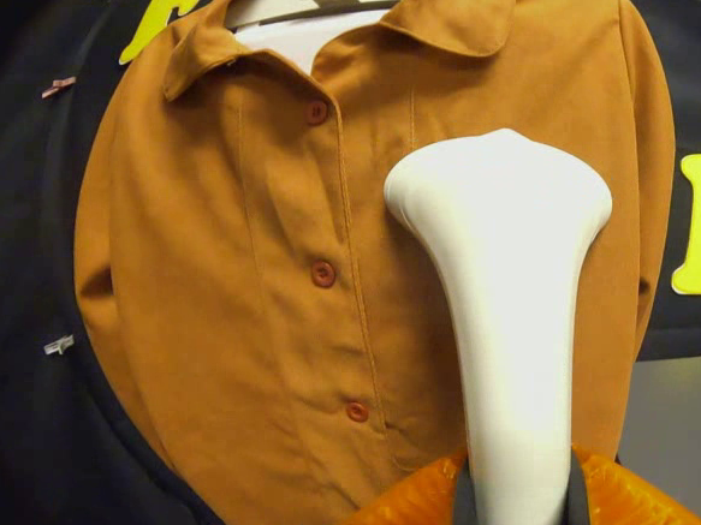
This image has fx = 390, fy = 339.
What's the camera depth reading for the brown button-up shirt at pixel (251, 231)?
Somewhere near 22.7 centimetres.
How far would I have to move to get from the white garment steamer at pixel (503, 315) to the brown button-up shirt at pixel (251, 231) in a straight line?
My estimate is 16.0 centimetres.
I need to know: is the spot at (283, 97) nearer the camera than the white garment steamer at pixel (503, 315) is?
No
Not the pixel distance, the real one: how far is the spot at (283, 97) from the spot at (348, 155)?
Around 5.5 centimetres, point to point.
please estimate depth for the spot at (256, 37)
Roughly 21.3 centimetres.
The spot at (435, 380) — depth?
21.0 centimetres or so.
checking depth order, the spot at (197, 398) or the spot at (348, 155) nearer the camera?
That would be the spot at (348, 155).
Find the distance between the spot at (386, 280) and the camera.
Looks like 20.9 centimetres.
